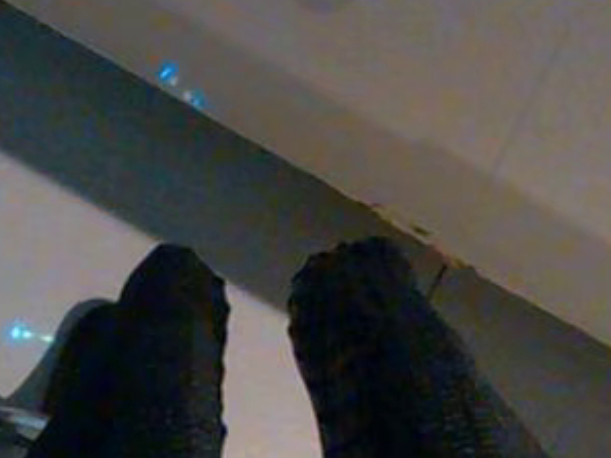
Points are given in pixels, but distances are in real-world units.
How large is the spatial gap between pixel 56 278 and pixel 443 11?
40.5cm

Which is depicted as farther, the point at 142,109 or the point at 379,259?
the point at 142,109

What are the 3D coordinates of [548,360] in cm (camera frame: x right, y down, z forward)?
(17.8, 9.7, 63.6)

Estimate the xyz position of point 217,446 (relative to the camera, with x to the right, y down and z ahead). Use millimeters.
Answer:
(-7, 18, 67)

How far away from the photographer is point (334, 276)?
9.0cm

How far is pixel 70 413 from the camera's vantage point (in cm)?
6.7

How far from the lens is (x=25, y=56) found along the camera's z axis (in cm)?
59.6

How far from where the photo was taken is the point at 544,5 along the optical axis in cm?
24.5

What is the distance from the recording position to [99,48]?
1.906ft

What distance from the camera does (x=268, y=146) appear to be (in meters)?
0.59

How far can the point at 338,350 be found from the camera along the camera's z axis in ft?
0.27

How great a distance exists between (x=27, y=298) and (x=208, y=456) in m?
0.56

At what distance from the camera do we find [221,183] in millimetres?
611

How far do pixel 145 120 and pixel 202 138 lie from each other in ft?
0.15

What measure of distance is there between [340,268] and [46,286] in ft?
1.77

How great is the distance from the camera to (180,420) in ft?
0.21

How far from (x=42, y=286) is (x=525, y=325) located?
1.181 ft

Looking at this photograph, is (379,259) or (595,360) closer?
(379,259)

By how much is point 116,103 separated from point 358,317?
1.807 feet

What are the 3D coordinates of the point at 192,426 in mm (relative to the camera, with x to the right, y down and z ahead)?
(-9, 16, 65)
